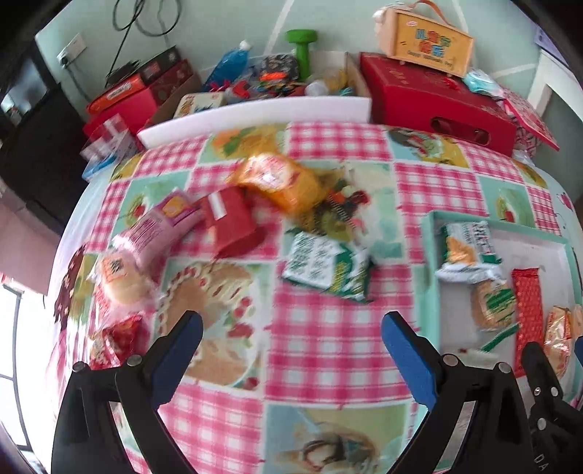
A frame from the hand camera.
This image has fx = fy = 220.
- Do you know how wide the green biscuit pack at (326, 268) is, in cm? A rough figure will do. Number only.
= 4
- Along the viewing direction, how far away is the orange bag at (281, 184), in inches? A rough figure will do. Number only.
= 7
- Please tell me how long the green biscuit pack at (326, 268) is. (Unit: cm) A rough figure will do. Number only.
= 7
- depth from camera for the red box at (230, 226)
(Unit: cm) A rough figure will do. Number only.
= 20
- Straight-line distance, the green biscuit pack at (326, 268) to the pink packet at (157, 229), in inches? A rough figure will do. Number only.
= 6
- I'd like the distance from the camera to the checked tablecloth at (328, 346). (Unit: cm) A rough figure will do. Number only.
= 17
